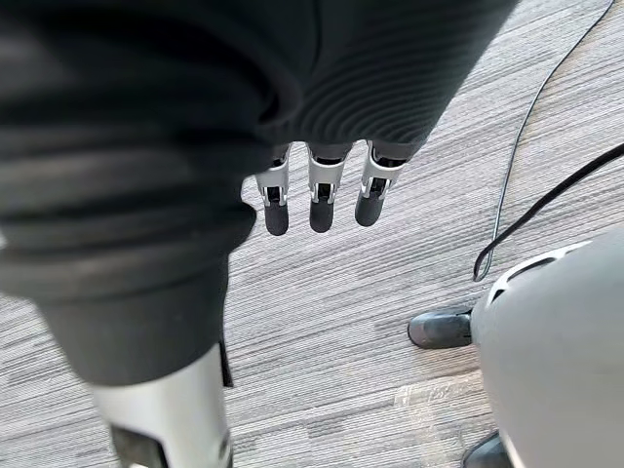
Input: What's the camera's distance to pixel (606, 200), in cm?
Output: Close to 47.5 cm.
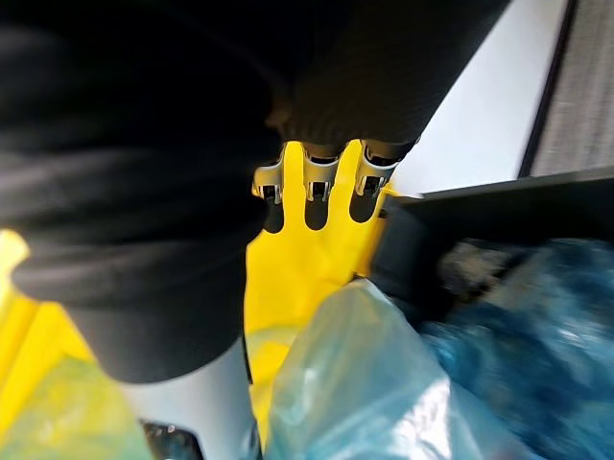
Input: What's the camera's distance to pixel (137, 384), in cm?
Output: Close to 5.6 cm.
